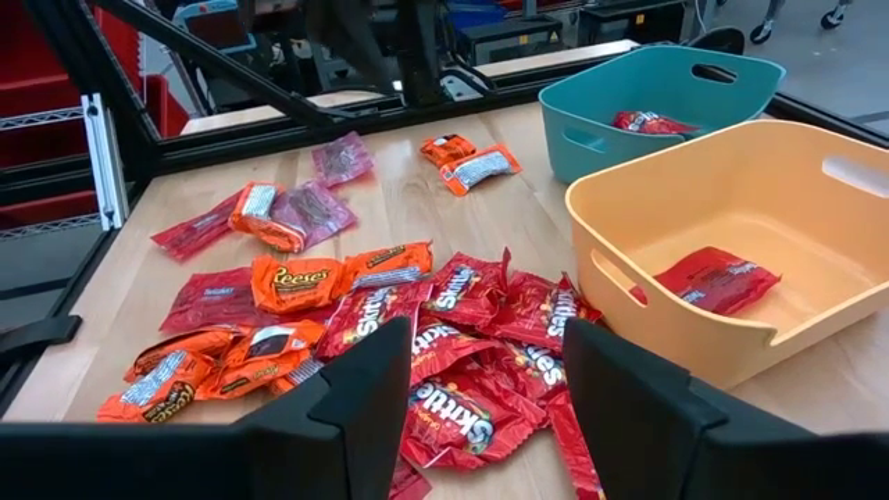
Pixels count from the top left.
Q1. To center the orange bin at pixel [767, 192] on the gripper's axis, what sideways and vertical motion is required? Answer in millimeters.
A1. Aligning the claw with the orange bin at pixel [767, 192] in the tool frame takes 240 millimeters to the right and 23 millimeters down.

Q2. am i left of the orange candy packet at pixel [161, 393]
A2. nope

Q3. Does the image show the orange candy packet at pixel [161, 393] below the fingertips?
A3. Yep.

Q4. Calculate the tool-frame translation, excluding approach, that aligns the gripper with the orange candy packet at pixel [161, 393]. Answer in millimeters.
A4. In the gripper frame, pointing the fingers straight at the orange candy packet at pixel [161, 393] calls for a shift of 188 millimeters to the left and 124 millimeters down.

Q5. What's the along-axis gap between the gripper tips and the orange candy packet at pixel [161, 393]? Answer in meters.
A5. Roughly 0.133 meters ahead of the tips.

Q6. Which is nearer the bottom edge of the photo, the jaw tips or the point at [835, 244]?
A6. The jaw tips are closer to the bottom edge than the point at [835, 244].

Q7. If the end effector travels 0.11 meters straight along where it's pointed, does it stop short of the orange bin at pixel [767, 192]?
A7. yep

